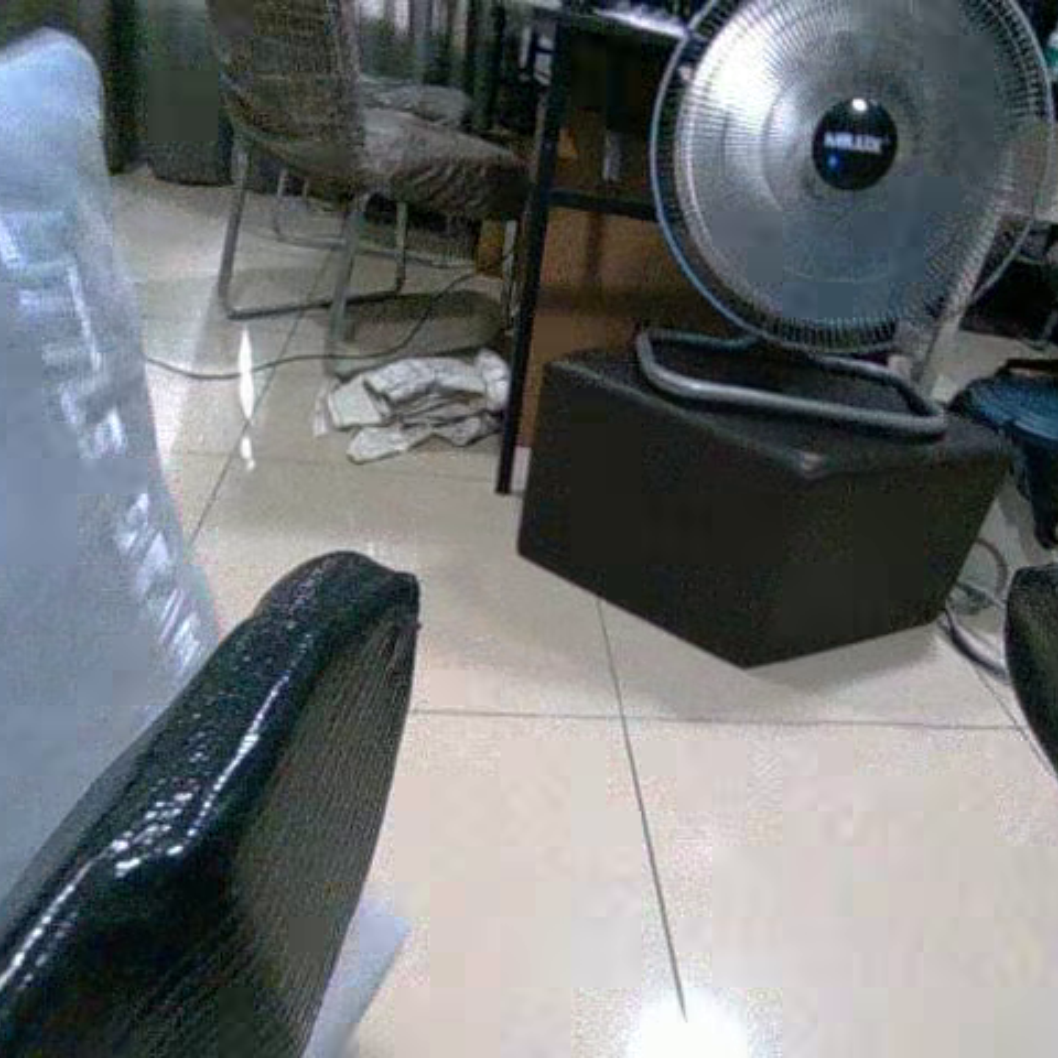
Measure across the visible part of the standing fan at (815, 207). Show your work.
Real span ~ 43.1 cm
Opposite edges: (656, 195), (1032, 224)
Span in pixels = sqrt((1032 - 656)**2 + (224 - 195)**2) = 377 px
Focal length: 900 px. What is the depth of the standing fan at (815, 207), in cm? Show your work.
Distance = focal length * real span / span in pixels = 900 * 43.1 / 377 = 102.9 cm
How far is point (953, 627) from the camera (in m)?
1.288
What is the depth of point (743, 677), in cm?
110.9
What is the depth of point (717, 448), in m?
1.010
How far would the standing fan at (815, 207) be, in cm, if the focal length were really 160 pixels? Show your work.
Distance = focal length * real span / span in pixels = 160 * 43.1 / 377 = 18.3 cm
